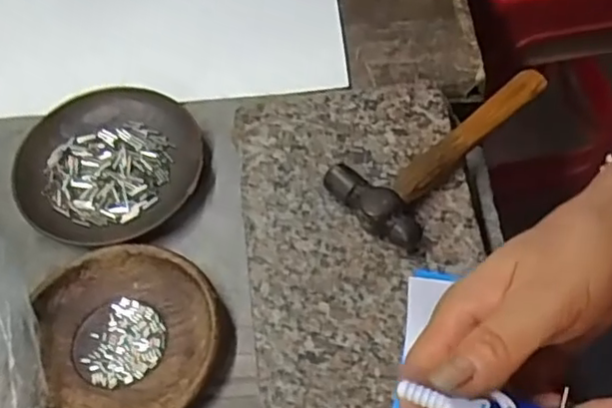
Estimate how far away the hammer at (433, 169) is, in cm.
37.9
